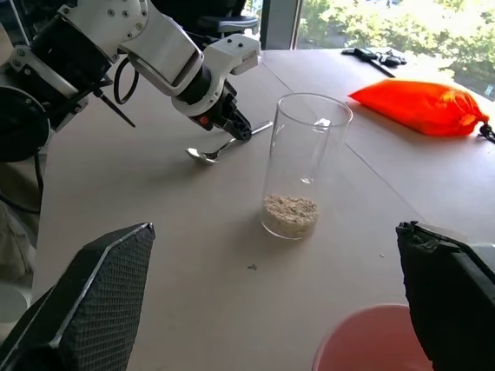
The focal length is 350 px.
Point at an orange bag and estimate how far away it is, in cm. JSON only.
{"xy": [435, 109], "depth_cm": 52.8}
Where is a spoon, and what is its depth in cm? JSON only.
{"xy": [207, 159], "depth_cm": 43.2}
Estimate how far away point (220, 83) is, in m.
0.38
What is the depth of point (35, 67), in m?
0.28
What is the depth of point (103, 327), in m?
0.07
